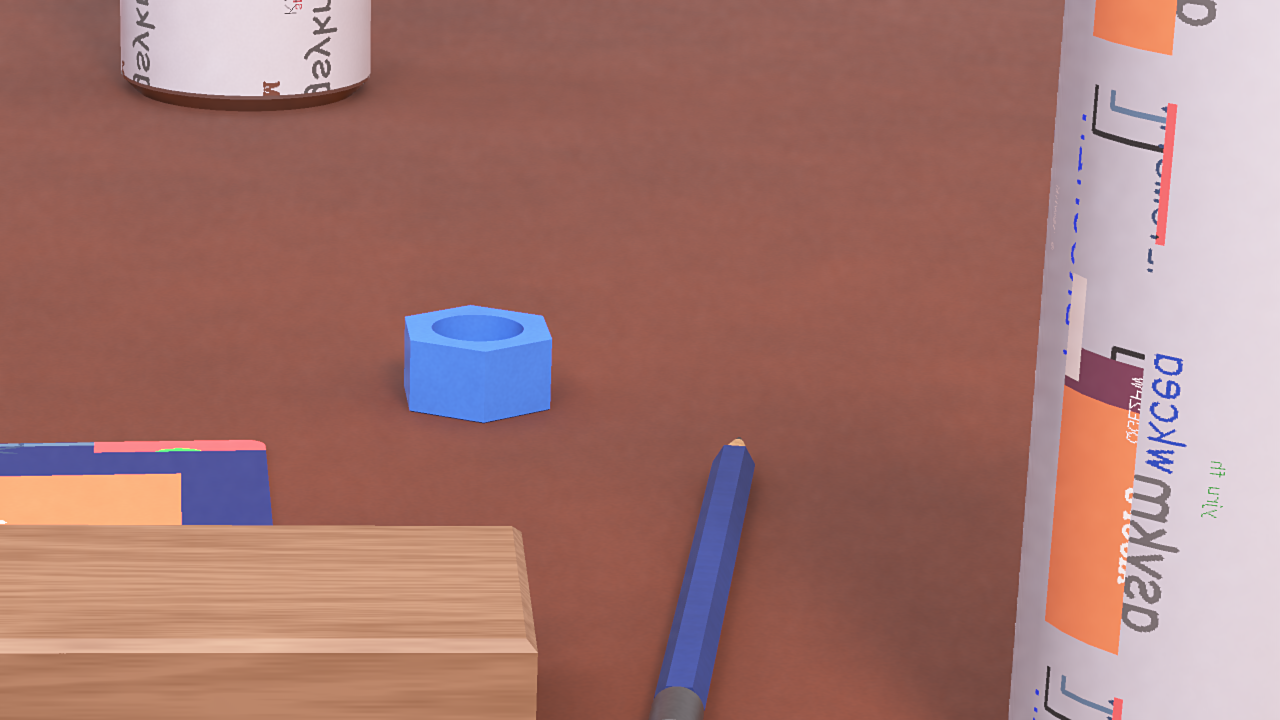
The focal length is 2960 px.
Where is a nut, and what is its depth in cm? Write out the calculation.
Position in the image: (477, 364)
Edges: (404, 362), (550, 366)
Size in pixels = √((550 − 404)² + (366 − 362)²) = 146 px
Actual size ≈ 2.6 cm
Distance from the camera = focal length × actual size / size in pixels = 2960 × 2.6 / 146 = 52.7 cm
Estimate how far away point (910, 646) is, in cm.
44.0
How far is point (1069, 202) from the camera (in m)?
0.36
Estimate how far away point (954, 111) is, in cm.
79.9
